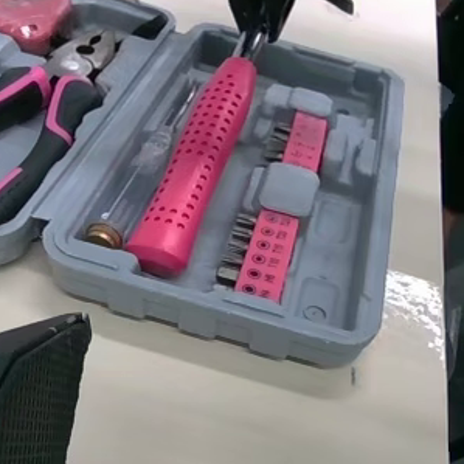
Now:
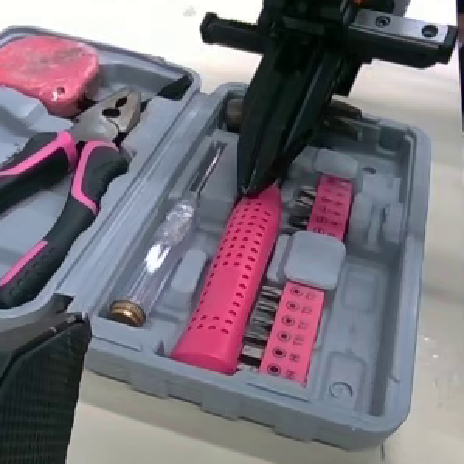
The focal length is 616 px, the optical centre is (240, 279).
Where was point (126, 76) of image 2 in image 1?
[100, 16]
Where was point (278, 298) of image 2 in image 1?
[253, 225]
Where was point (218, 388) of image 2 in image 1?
[193, 305]
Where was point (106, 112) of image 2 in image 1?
[80, 49]
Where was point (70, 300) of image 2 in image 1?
[46, 223]
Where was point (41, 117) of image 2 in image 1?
[13, 53]
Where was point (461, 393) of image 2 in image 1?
[431, 317]
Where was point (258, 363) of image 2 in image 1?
[233, 284]
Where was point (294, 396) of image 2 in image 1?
[268, 311]
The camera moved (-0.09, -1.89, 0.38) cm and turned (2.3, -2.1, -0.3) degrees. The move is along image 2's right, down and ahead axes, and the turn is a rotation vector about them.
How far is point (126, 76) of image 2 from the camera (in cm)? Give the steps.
Same point in image 1: (100, 16)
Lens distortion: small
Without the rotation = (100, 16) rotated by (-2.3, 2.1, 0.3) degrees = (127, 46)
Parallax in y = 46 - 76 = -30 px
Pixels from centre = 46 - 279 = -233 px
Depth = (focal length * move down - pixels from centre * move ahead) / parallax = (616 * (-1.89) - (-233) * 0.38) / (-30) = (-1164.24 - (-88.54)) / (-30) = -1075.7 / (-30) = 35.9 cm
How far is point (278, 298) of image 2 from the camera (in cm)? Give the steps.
Same point in image 1: (253, 225)
Lens distortion: small
Without the rotation = (253, 225) rotated by (-2.3, 2.1, 0.3) degrees = (276, 250)
Parallax in y = 250 - 298 = -48 px
Pixels from centre = 250 - 279 = -29 px
Depth = (focal length * move down - pixels from centre * move ahead) / parallax = (616 * (-1.89) - (-29) * 0.38) / (-48) = (-1164.24 - (-11.02)) / (-48) = -1153.22 / (-48) = 24.0 cm
